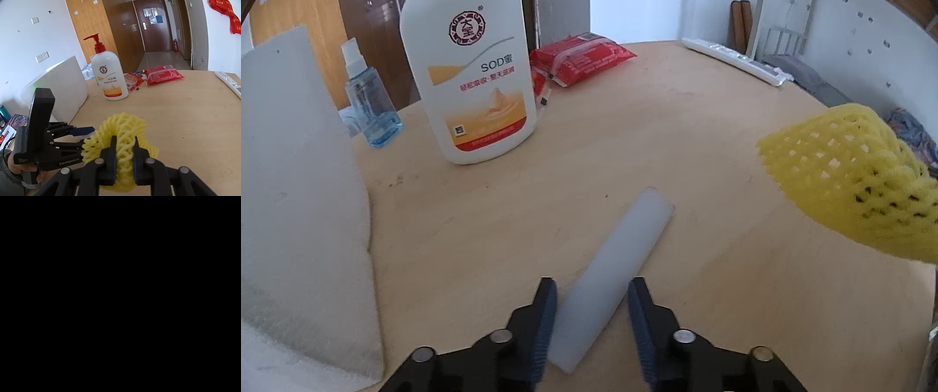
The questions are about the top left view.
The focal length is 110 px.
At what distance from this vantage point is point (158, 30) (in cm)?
310.4

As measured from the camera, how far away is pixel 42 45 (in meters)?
0.98

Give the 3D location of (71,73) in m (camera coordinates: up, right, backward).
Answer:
(0.076, -0.150, -0.317)

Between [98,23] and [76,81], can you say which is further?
[98,23]

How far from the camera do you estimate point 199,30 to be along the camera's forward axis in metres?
1.11

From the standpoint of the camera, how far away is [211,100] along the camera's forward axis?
0.736ft

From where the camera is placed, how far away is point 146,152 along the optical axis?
0.278 feet

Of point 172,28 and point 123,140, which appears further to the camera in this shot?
point 172,28

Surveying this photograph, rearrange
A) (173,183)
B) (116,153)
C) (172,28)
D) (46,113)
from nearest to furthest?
(173,183), (116,153), (46,113), (172,28)

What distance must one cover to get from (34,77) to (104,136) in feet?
4.16

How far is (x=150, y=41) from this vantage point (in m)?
3.43

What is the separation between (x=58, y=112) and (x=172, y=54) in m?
3.54

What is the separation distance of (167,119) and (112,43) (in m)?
1.53

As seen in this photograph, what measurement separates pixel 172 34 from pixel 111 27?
273.8 centimetres

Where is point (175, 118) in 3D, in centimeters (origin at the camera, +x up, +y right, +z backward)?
(-4.2, 11.8, -21.7)

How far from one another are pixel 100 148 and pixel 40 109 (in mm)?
84

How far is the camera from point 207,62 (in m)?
1.10

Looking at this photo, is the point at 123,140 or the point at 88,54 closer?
the point at 123,140

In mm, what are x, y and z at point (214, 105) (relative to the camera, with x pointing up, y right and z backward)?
(-11, 232, -208)

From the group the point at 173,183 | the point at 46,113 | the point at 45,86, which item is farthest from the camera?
the point at 45,86

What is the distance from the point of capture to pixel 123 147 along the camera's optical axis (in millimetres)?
87

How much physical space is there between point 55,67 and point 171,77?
34.5 centimetres

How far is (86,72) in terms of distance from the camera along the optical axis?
5.088ft
